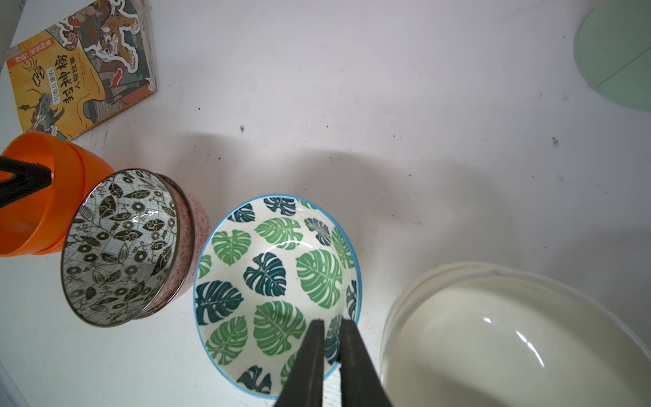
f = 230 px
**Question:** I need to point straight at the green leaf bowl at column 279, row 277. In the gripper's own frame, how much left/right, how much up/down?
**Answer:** Shift 44 millimetres left and 57 millimetres down.

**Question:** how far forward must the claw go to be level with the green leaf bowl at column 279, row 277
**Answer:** Something like 89 millimetres.

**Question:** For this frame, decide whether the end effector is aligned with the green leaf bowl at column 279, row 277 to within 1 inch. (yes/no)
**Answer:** No

